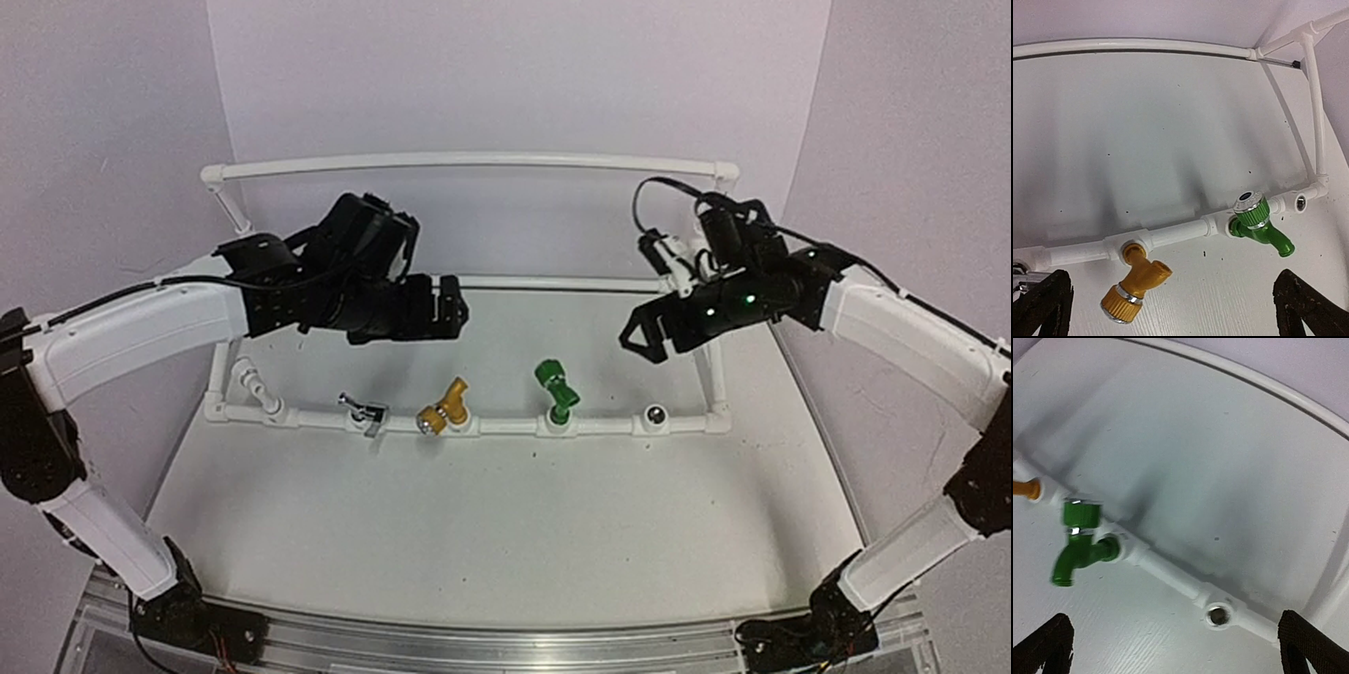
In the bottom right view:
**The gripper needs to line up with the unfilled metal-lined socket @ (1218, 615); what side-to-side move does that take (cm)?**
5 centimeters right

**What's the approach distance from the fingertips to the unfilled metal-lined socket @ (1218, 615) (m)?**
0.11 meters

